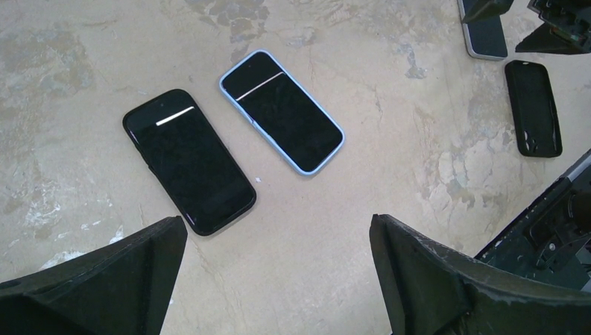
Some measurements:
From the camera's point of view, is the spot at (282, 322) or the spot at (490, 73) farther away? -> spot at (490, 73)
How far away from the viewer does the spot at (130, 62) sit? Measure in cm. Digits only. -> 34.7
Compute the depth of the spot at (91, 219) in camera coordinates. Measure in cm. Digits only. -> 30.7
What's the camera depth reading for the spot at (121, 194)? Measure in cm. Digits only. -> 31.9
Tell me the distance between the camera and the spot at (334, 151). Measure in cm. Digits only. -> 37.7
Estimate how far from the lens the spot at (174, 41) is. Measure in cm. Digits only. -> 36.4
Please estimate how far the spot at (174, 41) lies from the spot at (490, 73). Measure in cm. Digits only. -> 45.0
